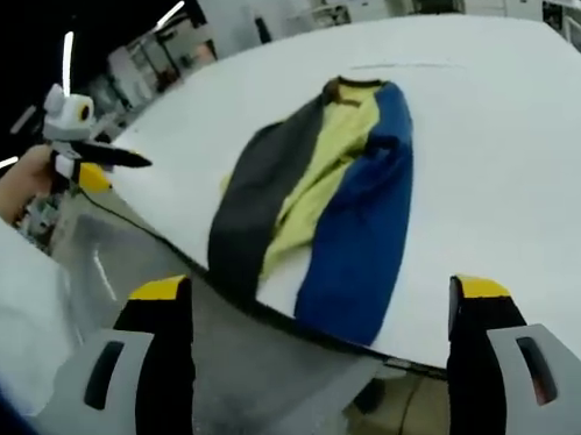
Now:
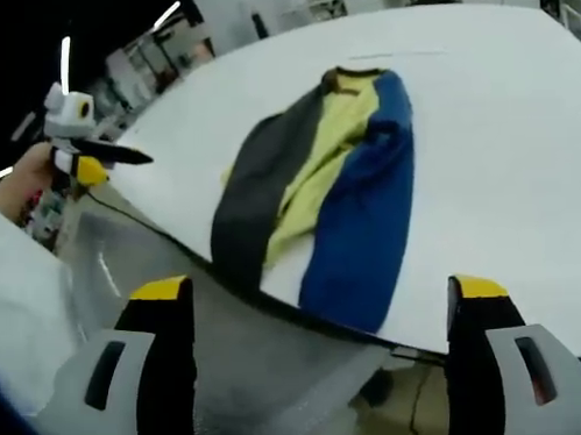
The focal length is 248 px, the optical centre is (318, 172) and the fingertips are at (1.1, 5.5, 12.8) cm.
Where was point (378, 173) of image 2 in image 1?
[377, 188]
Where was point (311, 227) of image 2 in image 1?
[308, 240]
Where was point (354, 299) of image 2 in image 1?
[349, 312]
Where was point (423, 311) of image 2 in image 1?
[416, 323]
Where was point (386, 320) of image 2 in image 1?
[380, 332]
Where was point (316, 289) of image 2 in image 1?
[311, 300]
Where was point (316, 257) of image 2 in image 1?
[312, 270]
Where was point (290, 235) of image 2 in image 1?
[287, 247]
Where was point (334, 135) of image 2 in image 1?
[334, 148]
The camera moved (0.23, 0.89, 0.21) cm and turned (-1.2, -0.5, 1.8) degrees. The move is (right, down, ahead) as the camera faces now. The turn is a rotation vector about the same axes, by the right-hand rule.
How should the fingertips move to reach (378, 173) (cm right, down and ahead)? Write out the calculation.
Same point in image 1: (377, 188)
Lens distortion: small
With the camera's turn undone = (377, 188) rotated by (1.2, 0.5, -1.8) degrees = (380, 181)
Parallax in y = 181 - 173 = 8 px, too small to triangulate
Estimated depth ~ 28.8 cm
Right of the camera ~ 7.2 cm
Down from the camera ~ 0.2 cm
From the fingertips = (right, down, depth) - fingertips = (7.2, 0.2, 28.8) - (1.1, 5.5, 12.8) = (6.1, -5.3, 16.0) cm
Between the fingers? no
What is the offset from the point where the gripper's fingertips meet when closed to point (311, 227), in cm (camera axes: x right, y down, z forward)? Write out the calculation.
Same point in image 1: (308, 240)
Lens distortion: small
With the camera's turn undone = (308, 240) rotated by (1.2, 0.5, -1.8) degrees = (312, 235)
Parallax in y = 235 - 227 = 8 px, too small to triangulate
Estimated depth ~ 27.3 cm
Right of the camera = (x - centre x) * depth / focal length = (311 - 318) * 27.3 / 248 = -0.8 cm
Down from the camera = (y - centre y) * depth / focal length = (227 - 172) * 27.3 / 248 = 6.1 cm
From the fingertips = (right, down, depth) - fingertips = (-0.8, 6.1, 27.3) - (1.1, 5.5, 12.8) = (-1.9, 0.6, 14.5) cm
Between the fingers? no
